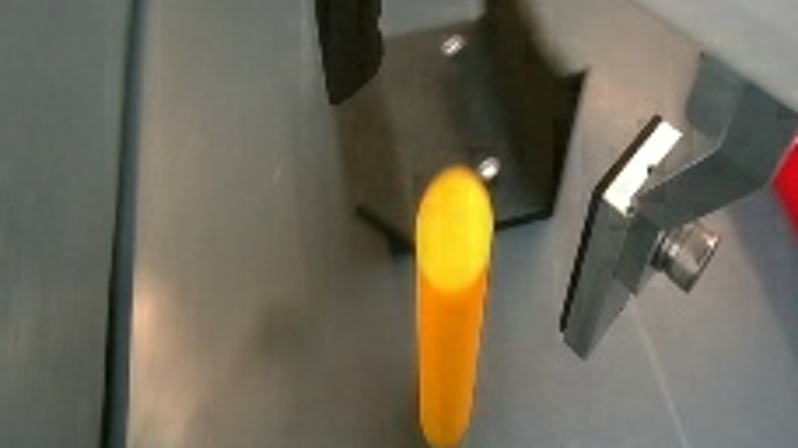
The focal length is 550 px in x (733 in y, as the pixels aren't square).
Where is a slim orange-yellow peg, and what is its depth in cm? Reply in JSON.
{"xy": [456, 225], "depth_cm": 16.3}
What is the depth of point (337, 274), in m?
0.28
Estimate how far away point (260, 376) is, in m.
0.25
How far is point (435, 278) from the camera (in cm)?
15.7
